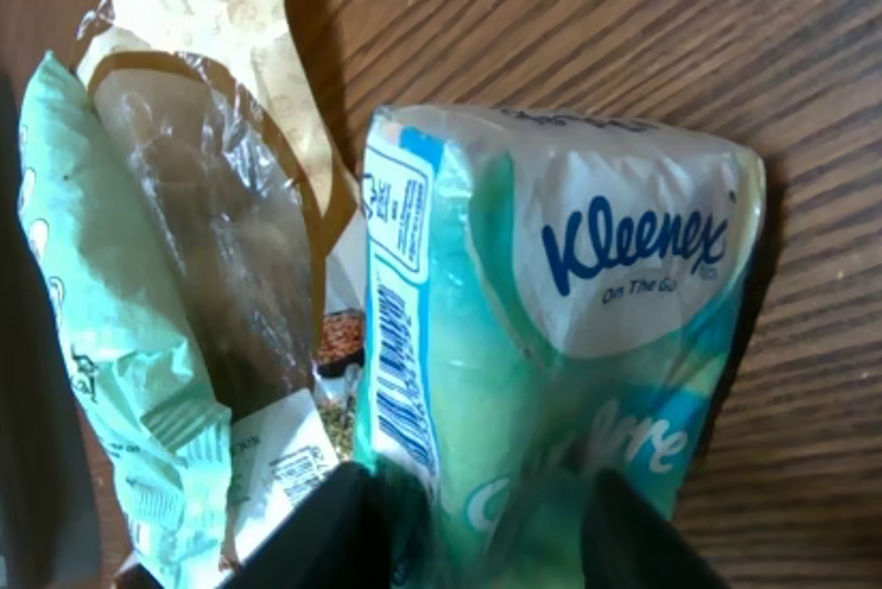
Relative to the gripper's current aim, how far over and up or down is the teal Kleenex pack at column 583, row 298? Shift it 0.5 inches right and 1.3 inches up.
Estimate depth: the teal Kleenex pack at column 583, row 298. About 3.0 inches.
